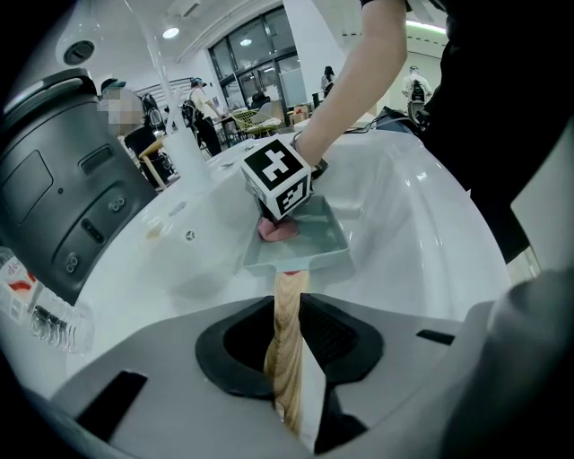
At what distance from the camera does pixel (x=258, y=147) appear?
Depth: 0.147 metres.

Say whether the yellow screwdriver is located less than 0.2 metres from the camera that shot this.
I can't see the yellow screwdriver here.

Does this frame include the pale green pan?
Yes.

